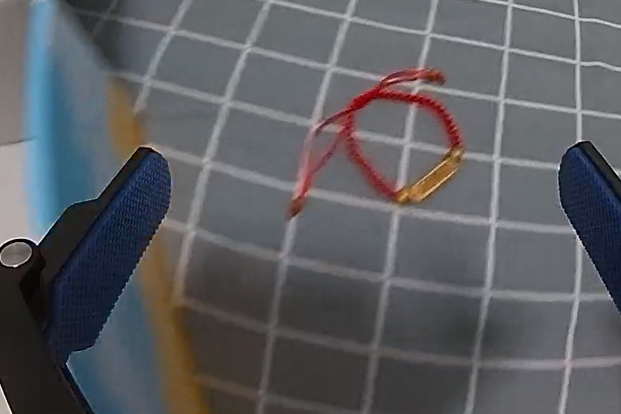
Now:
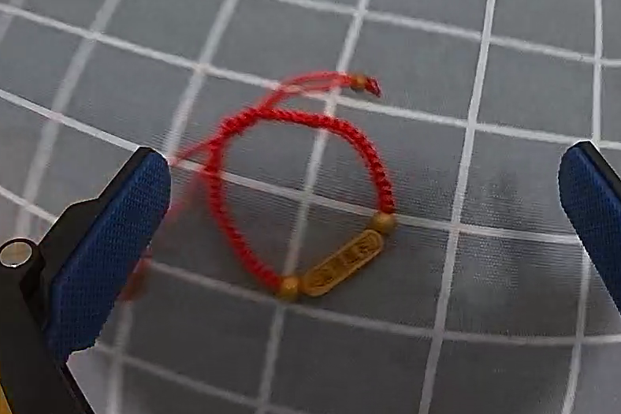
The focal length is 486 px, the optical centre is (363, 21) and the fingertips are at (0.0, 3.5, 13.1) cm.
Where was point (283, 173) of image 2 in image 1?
[391, 129]
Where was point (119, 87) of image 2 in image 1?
[272, 81]
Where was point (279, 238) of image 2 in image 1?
[393, 168]
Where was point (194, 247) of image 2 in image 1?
[340, 177]
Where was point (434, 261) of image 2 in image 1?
[488, 176]
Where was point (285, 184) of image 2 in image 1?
[394, 135]
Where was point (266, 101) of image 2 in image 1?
[376, 87]
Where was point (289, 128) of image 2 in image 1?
[393, 103]
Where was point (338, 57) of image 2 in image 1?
[418, 60]
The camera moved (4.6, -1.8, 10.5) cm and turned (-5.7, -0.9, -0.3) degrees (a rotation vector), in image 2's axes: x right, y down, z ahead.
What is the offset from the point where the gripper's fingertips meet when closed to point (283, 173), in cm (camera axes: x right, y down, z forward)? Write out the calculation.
In image 1: (391, 129)
Lens distortion: small
Without the rotation = (391, 129) rotated by (5.7, 0.9, 0.3) degrees = (398, 79)
Disparity in x = 398 − 283 = 115 px
Pixels from centre = 398 − 363 = 35 px
Depth = (focal length × move right − pixels from centre × move ahead) / disparity = (486 × 4.6 − 35 × 10.5) / 115 = (2235.6 − 367.5) / 115 = 1868.1 / 115 = 16.2 cm
Right of the camera ≈ -2.8 cm
Down from the camera ≈ 5.3 cm
From the fingertips = (right, down, depth) − fingertips = (-2.8, 5.3, 16.2) − (0.0, 3.5, 13.1) = (-2.8, 1.8, 3.1) cm
If I closed now, would that point be between the fingertips? no
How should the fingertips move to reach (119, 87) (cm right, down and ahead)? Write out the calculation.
In image 1: (272, 81)
Lens distortion: too large to triangulate
Estimated depth ≈ 16.5 cm
Right of the camera ≈ -9.2 cm
Down from the camera ≈ 2.5 cm
From the fingertips = (right, down, depth) − fingertips = (-9.2, 2.5, 16.5) − (0.0, 3.5, 13.1) = (-9.2, -1.0, 3.4) cm
If I closed now, would that point be between the fingertips? no
